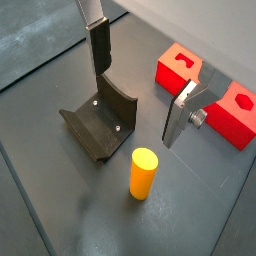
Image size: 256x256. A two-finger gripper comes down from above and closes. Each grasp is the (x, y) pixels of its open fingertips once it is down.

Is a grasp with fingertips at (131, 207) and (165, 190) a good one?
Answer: No

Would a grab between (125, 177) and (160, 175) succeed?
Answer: Yes

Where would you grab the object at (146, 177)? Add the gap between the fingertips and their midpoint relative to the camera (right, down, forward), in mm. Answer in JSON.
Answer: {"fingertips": [[134, 144], [149, 204]], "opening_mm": 72, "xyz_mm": [24, 48, 228]}

